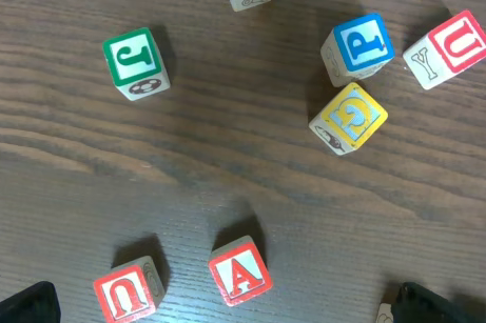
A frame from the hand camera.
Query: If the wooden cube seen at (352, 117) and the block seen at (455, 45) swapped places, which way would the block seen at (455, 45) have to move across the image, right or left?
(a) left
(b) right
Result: a
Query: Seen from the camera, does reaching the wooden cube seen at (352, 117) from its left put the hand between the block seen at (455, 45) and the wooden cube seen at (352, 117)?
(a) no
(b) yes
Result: a
